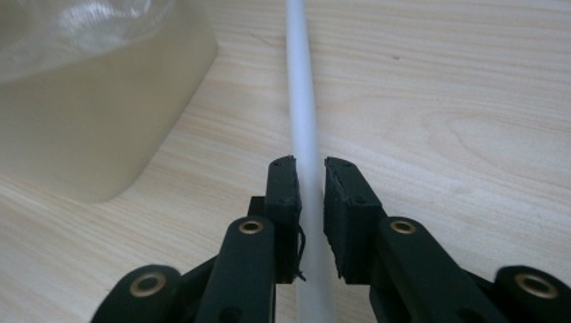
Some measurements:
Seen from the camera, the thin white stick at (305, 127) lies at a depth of 13.1 centimeters.
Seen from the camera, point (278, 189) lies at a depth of 8.2 centimeters.
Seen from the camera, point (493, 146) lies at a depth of 14.1 centimeters.
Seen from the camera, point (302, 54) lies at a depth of 16.4 centimeters.
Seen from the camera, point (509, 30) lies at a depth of 17.6 centimeters.
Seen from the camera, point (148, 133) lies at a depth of 16.0 centimeters.
